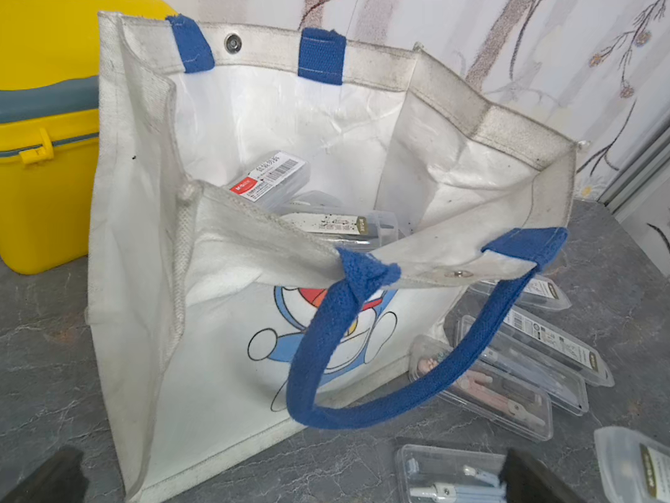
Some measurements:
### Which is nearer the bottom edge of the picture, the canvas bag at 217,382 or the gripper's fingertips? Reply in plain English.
The gripper's fingertips are nearer the bottom of the picture than the canvas bag at 217,382.

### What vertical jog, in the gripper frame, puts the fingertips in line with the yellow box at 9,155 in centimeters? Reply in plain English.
In the gripper frame, the vertical correction needed to align with the yellow box at 9,155 is 1.1 cm up.

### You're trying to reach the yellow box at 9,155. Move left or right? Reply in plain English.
Relative to the end effector, the yellow box at 9,155 falls on the left.

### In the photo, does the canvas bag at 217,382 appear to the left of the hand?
Yes.

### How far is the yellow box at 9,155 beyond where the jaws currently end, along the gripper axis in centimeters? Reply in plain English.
To be level with the yellow box at 9,155, the gripper must still advance 19.2 cm.

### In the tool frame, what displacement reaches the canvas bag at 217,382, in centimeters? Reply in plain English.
Measured from the fingertips in the end effector's frame, the canvas bag at 217,382 lies 4.7 cm left, 10.4 cm down and 12.7 cm forward.

